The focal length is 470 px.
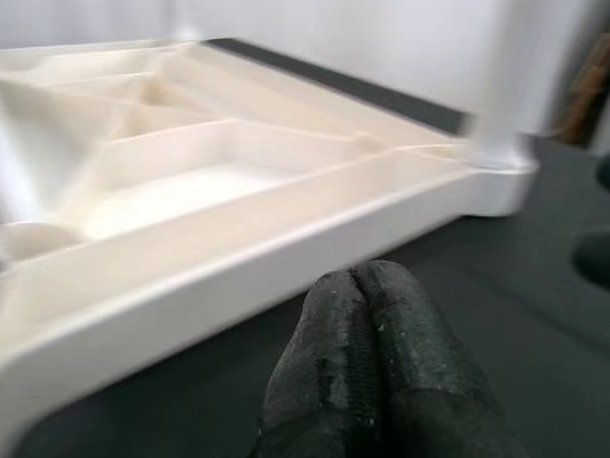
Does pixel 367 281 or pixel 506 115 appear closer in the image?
pixel 367 281

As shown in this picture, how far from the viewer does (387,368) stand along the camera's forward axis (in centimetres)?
6.5

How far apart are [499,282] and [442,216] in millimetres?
52

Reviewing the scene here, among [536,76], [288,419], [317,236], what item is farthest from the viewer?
[536,76]

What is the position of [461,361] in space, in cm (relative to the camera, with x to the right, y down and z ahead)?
(2.2, 1.9, 6.4)

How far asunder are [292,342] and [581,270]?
0.374 ft

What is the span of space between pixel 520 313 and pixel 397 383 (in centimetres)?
17.9

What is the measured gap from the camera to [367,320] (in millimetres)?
74

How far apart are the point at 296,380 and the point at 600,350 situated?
7.52 inches

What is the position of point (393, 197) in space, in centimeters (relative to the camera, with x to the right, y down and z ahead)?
(4.4, -1.5, 23.0)

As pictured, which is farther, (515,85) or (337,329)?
(515,85)

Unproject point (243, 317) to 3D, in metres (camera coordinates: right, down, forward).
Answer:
(-0.025, 0.036, 0.189)

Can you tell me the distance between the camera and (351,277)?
8.9 cm

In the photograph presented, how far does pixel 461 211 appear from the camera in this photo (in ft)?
0.92

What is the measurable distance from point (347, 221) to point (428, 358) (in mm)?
146

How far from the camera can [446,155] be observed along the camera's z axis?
29.8 centimetres

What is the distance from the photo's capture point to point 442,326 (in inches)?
2.76

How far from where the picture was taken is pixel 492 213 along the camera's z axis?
284 mm

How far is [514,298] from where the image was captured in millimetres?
224

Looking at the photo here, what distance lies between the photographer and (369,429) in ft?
0.19

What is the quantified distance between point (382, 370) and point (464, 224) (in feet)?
0.78

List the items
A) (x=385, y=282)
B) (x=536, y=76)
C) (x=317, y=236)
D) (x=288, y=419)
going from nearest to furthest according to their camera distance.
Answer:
(x=288, y=419) → (x=385, y=282) → (x=317, y=236) → (x=536, y=76)

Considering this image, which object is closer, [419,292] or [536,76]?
[419,292]
